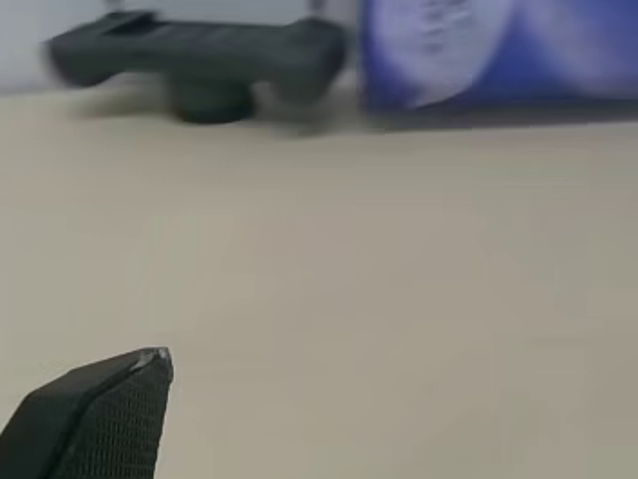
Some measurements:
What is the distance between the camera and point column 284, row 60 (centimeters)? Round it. About 43 centimetres.
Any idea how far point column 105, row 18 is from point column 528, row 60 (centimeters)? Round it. About 29 centimetres.
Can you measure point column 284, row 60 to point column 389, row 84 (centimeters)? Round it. About 6 centimetres.
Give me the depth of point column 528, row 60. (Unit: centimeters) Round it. About 43 centimetres.
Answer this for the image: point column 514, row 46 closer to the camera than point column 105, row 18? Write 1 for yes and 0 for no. 1
